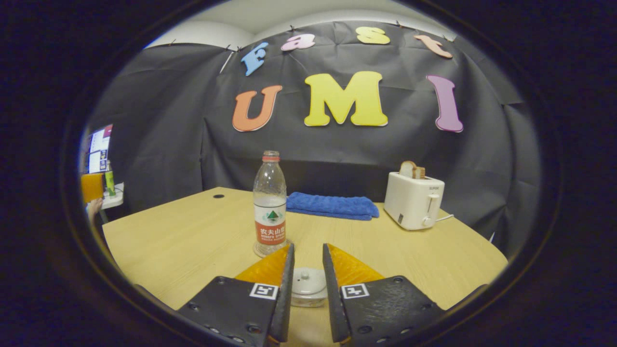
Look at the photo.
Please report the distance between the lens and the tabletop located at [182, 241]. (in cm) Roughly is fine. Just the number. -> 28
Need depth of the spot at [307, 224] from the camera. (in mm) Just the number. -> 453
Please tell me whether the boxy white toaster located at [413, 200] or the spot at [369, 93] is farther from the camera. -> spot at [369, 93]
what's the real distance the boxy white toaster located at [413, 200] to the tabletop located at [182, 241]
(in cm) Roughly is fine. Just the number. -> 62
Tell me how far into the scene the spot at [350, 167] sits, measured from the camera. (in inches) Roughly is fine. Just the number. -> 26
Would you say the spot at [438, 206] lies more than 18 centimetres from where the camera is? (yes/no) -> yes
